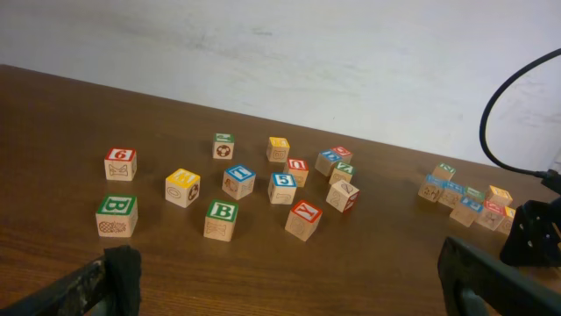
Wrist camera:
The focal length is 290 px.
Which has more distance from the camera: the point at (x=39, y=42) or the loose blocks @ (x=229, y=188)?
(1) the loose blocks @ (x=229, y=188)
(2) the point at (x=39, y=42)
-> (2) the point at (x=39, y=42)
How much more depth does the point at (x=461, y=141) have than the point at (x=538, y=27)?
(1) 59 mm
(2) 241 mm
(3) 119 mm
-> (3) 119 mm
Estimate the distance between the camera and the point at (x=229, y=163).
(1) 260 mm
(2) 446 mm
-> (2) 446 mm
